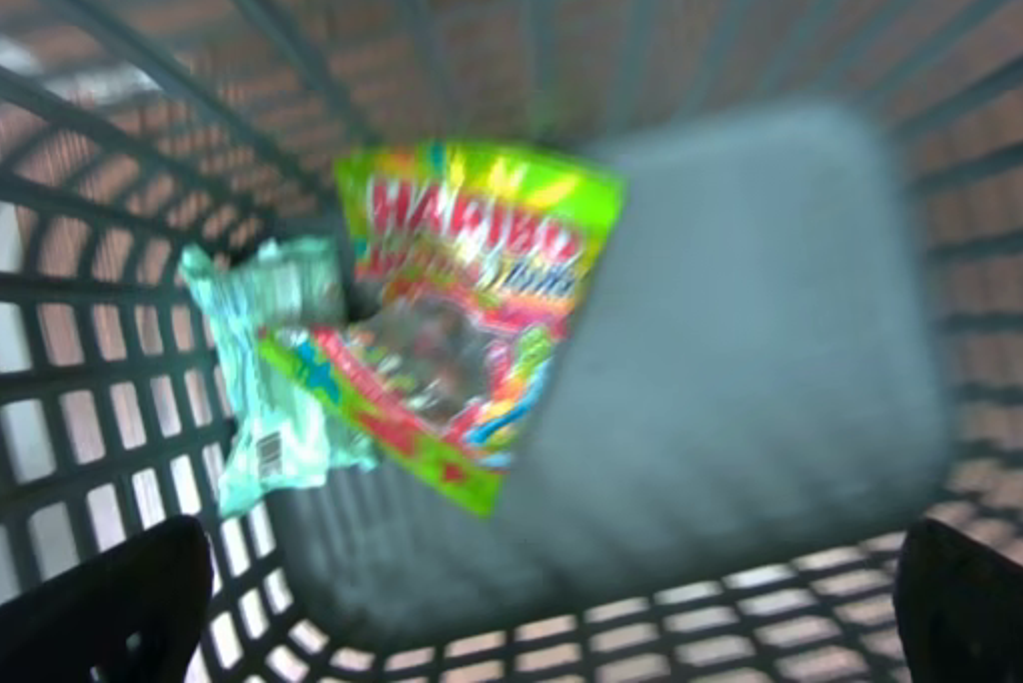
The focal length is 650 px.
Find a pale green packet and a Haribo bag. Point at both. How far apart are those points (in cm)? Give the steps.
Pale green packet: pixel (295, 441), depth ~ 30.1 cm
Haribo bag: pixel (477, 219), depth ~ 30.2 cm
Gap across the image ~ 13.3 cm
Depth gap = 30.2 - 30.1 = 0.1 cm
Distance = sqrt(gap across the image**2 + depth gap**2) = sqrt(13.3**2 + 0.1**2) = 13.3 cm
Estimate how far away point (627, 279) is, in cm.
34.2
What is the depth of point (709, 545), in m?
0.341
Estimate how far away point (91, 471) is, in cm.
22.7
